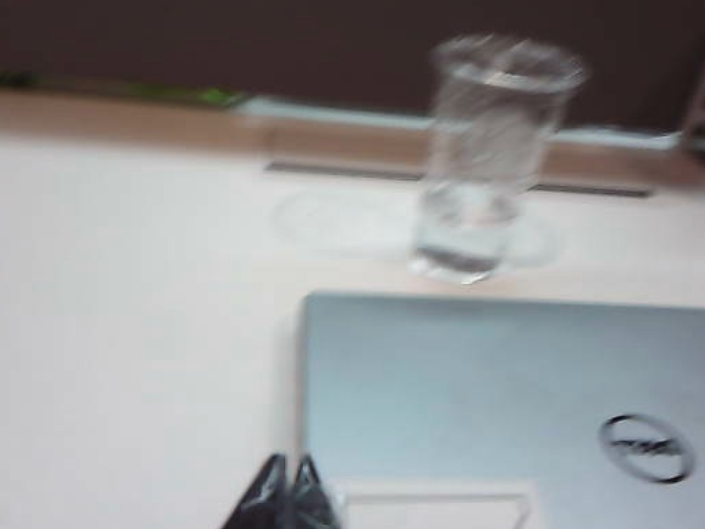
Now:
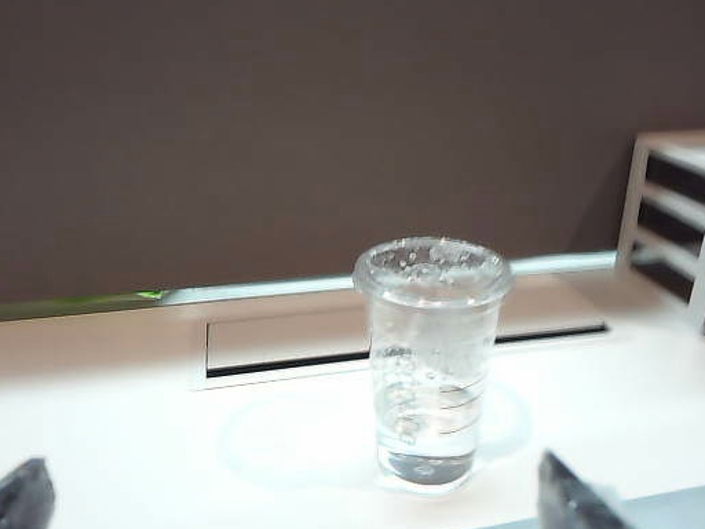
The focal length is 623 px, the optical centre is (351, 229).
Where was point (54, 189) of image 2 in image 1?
out of view
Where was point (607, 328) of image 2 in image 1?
[649, 194]
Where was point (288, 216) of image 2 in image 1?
[361, 40]
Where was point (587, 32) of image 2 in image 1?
out of view
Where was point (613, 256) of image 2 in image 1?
[673, 138]
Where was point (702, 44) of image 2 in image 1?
out of view
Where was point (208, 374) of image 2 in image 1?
[270, 167]
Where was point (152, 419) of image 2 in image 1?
[217, 189]
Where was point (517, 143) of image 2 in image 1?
[602, 0]
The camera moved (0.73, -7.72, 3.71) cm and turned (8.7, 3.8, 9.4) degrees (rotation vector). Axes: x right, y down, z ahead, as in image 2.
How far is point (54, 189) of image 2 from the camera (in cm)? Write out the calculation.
Match in image 1: out of view, so can't triangulate
Estimated depth ≈ 56.5 cm
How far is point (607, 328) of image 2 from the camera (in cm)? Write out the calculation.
Match in image 1: (649, 194)
Lens distortion: small
With the camera's turn undone = (649, 194) rotated by (-8.7, -3.8, -9.4) degrees = (597, 245)
Parallax in y = 245 − 328 = -83 px
Pixels from centre = 245 − 229 = 16 px
Depth = (focal length × move down − pixels from centre × move ahead) ÷ parallax = (623 × (-7.72) − 16 × 3.71) ÷ (-83) = (-4809.56 − 59.36) ÷ (-83) = -4868.92 ÷ (-83) = 58.7 cm
